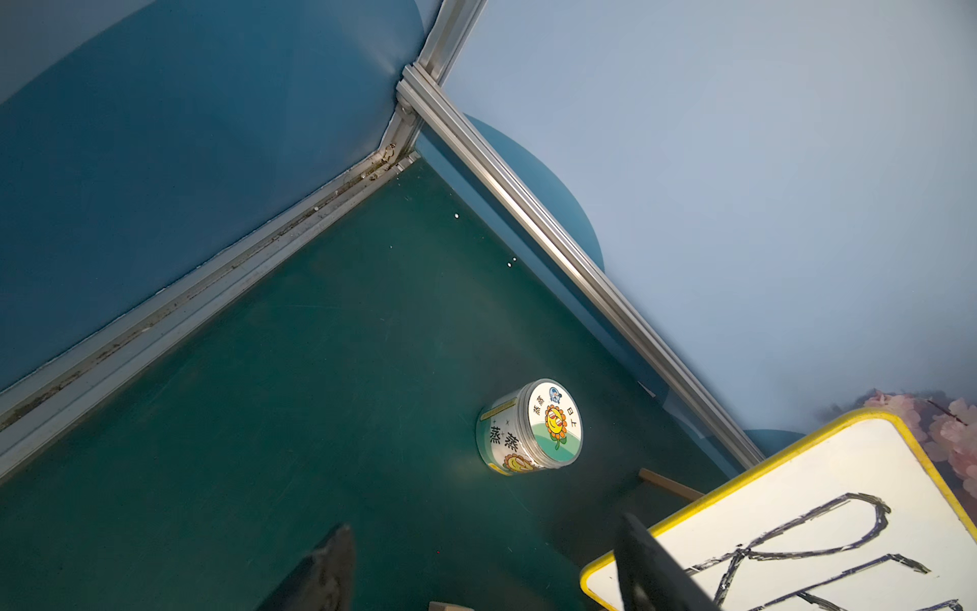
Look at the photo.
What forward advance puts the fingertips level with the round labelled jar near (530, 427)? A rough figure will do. 18 cm ahead.
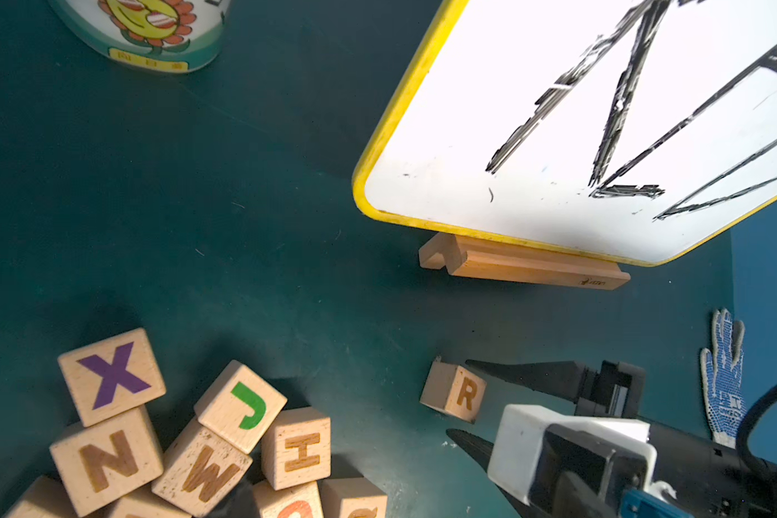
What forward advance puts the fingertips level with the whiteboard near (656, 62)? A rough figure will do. 12 cm ahead.
